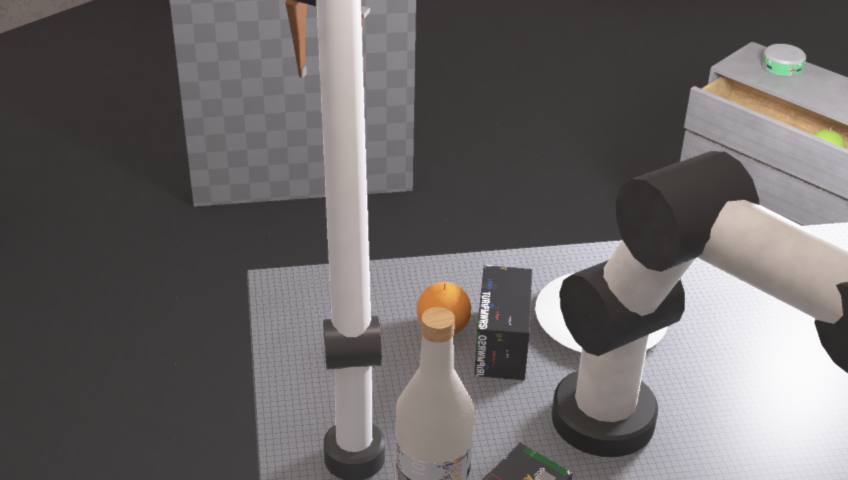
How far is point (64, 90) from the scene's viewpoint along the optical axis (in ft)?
11.157

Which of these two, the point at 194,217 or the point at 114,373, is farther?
the point at 194,217

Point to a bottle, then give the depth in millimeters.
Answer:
(434, 410), 1114 millimeters

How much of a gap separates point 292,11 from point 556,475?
2.033ft

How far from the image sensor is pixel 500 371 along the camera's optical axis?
144.8 cm

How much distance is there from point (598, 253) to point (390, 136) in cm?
132.1

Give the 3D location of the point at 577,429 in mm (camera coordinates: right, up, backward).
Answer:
(174, -215, -1344)

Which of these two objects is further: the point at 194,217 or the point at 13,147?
the point at 13,147

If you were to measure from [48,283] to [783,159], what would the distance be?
1.623 meters

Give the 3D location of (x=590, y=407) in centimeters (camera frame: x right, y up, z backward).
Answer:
(18.9, -19.0, -134.9)

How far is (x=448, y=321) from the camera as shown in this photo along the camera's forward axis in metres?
1.078

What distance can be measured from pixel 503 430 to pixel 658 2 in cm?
283.9

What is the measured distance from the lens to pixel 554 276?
1.620 metres

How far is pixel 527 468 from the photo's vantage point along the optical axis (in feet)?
4.268

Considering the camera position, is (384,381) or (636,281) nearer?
(636,281)

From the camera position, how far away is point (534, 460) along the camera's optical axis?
1310mm

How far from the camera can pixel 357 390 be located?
1252 mm

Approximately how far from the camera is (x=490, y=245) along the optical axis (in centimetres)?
284.7
